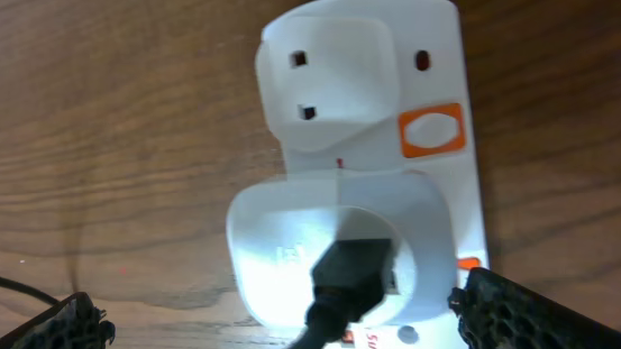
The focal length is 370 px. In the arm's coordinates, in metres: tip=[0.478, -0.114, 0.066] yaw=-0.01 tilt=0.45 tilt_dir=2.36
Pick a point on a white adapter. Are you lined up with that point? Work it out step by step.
White adapter: pixel (363, 77)
Spot straight below the gripper: (284, 285)
Error right in the picture ~ 0.019 m
Error up in the picture ~ 0.064 m
Picture right, in the arm's axes = (cos(yaw), sin(yaw)) = (cos(-0.01), sin(-0.01)) = (1.000, -0.010)
Picture up, in the arm's axes = (-sin(yaw), cos(yaw)) = (0.010, 1.000)
Move = error right * picture right + error up * picture up = 0.019 * (1.000, -0.010) + 0.064 * (0.010, 1.000) = (0.020, 0.064) m
New position = tip + move = (0.478, -0.114) + (0.020, 0.064) = (0.498, -0.050) m
Length of the move = sqrt(0.020**2 + 0.064**2) = 0.067 m
Lined up (within 0.02 m)? 0.067 >= 0.02, so no
